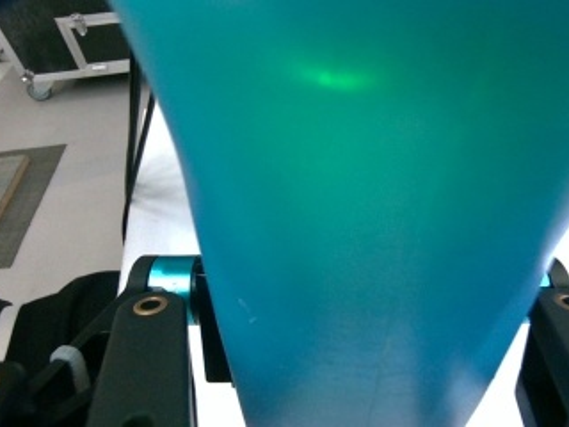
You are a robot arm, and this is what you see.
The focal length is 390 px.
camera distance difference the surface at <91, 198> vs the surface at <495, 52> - 137.9 cm
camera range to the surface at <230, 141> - 4.5 cm
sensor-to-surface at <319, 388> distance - 7.0 cm
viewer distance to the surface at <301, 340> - 6.3 cm
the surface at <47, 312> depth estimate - 37.2 cm
